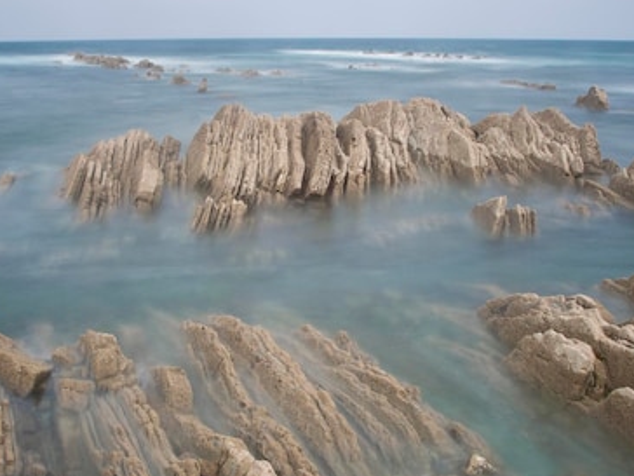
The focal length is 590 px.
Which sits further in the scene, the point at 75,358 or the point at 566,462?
the point at 75,358

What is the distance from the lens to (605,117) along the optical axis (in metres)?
32.0

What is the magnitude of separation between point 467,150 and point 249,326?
10.6m

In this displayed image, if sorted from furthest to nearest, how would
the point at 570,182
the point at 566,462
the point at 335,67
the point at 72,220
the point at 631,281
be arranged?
1. the point at 335,67
2. the point at 570,182
3. the point at 72,220
4. the point at 631,281
5. the point at 566,462

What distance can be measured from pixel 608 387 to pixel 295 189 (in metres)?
9.34

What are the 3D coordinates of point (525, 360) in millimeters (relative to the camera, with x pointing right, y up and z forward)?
(2938, -1725, 8421)

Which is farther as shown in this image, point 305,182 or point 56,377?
point 305,182

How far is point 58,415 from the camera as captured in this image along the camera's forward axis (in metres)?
7.42

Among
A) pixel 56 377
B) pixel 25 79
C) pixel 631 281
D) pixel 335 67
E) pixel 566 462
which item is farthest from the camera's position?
pixel 335 67

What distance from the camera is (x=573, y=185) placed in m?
17.2

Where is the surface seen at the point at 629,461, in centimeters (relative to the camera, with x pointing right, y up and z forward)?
(361, -258, 690)

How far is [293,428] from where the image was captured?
281 inches

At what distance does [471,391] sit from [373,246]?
569cm

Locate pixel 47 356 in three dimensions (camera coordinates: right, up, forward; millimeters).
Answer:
(-4071, -1790, 8871)

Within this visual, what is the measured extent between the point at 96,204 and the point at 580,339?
11733mm

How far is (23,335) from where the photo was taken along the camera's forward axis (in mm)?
9556

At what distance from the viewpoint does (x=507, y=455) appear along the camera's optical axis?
708 cm

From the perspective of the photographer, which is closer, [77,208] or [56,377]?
[56,377]

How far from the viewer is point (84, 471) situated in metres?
6.47

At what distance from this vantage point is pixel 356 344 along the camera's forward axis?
9419mm

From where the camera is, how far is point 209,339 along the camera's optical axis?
8725 mm

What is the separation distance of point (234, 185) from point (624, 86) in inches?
1835

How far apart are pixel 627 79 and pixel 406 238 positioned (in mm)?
53702
